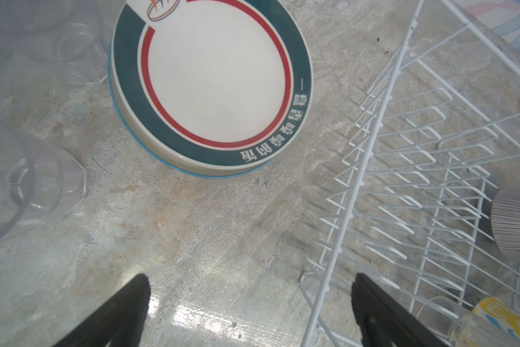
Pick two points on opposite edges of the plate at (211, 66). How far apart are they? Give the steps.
Actual size ~ 20.1 cm
Opposite edges: (109, 75), (312, 75)
Size in the image = 312 - 109 = 203 px
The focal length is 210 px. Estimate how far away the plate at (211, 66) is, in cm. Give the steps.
Depth = focal length * actual size / size in the image = 210 * 20.1 / 203 = 20.8 cm
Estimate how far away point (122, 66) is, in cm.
18.5
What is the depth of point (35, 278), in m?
0.20
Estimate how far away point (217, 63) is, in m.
0.23
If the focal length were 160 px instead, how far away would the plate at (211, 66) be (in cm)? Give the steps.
Depth = focal length * actual size / size in the image = 160 * 20.1 / 203 = 15.8 cm
